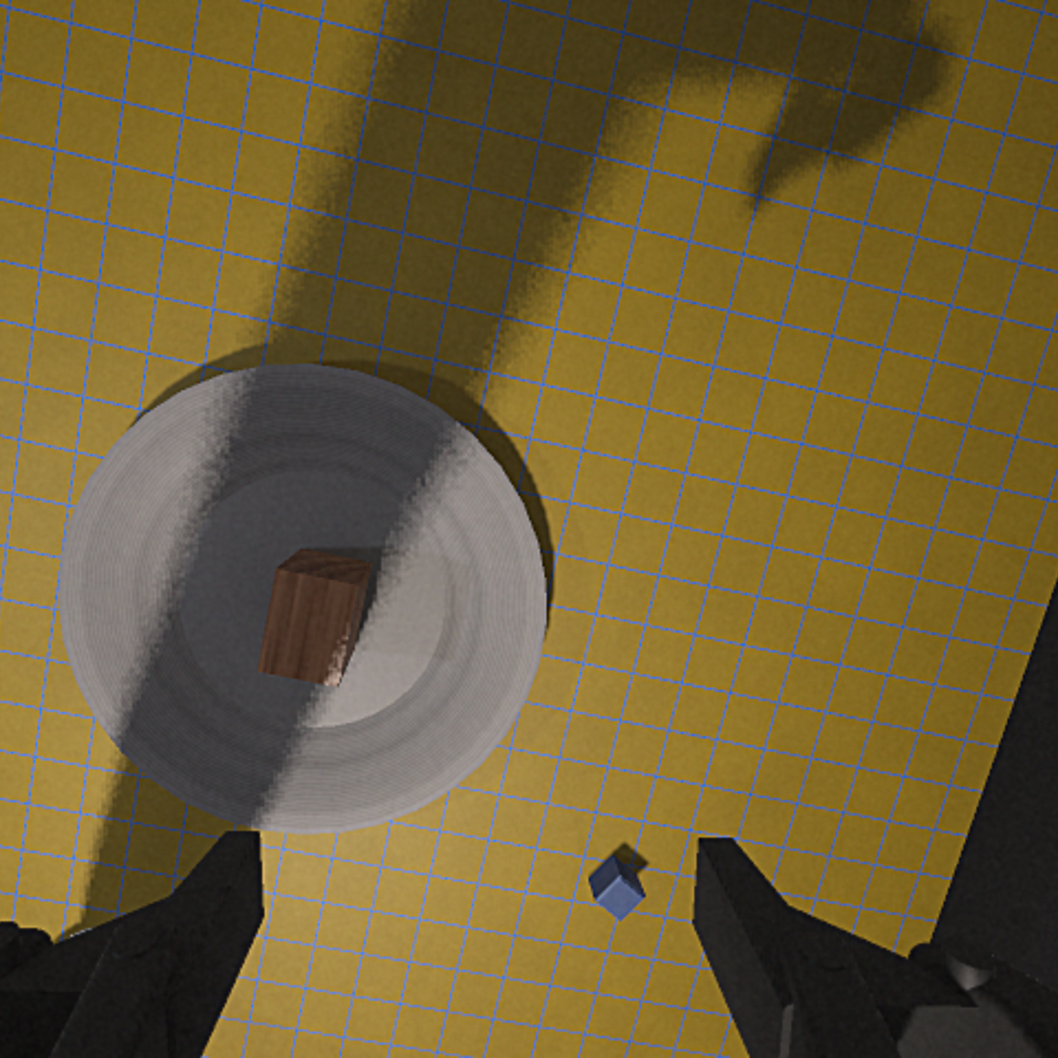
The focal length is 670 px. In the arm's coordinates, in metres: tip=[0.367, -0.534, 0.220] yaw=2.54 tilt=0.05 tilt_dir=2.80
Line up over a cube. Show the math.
Cube: at (616, 887)
Going straight down, the gripper lands at: (459, 568)
Offset right in the image ≈ 0.076 m
Offset up in the image ≈ -0.154 m
Image right, in the arm's axes = (cos(yaw), sin(yaw)) = (cos(2.54), sin(2.54)) = (-0.824, 0.566)
Image up, in the arm's axes = (-sin(yaw), cos(yaw)) = (-0.566, -0.824)
Move = offset right · image right + offset up · image up = 0.076 · (-0.824, 0.566) + (-0.154) · (-0.566, -0.824) = (0.025, 0.170) m
Goal = tip + move = (0.367, -0.534) + (0.025, 0.170) = (0.392, -0.364) m
Length of the move = √(0.025² + 0.170²) = 0.172 m
Lined up before the move (within 0.02 m)? 0.172 ≥ 0.02, so no
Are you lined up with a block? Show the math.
Block: at (314, 616)
Going straight down, the gripper lands at: (459, 568)
Offset right in the image ≈ -0.058 m
Offset up in the image ≈ -0.011 m
Image right, in the arm's axes = (cos(yaw), sin(yaw)) = (cos(2.54), sin(2.54)) = (-0.824, 0.566)
Image up, in the arm's axes = (-sin(yaw), cos(yaw)) = (-0.566, -0.824)
Move = offset right · image right + offset up · image up = -0.058 · (-0.824, 0.566) + (-0.011) · (-0.566, -0.824) = (0.054, -0.024) m
Goal = tip + move = (0.367, -0.534) + (0.054, -0.024) = (0.421, -0.558) m
Length of the move = √(0.054² + (-0.024)²) = 0.059 m
Lined up (within 0.02 m)? 0.059 ≥ 0.02, so no
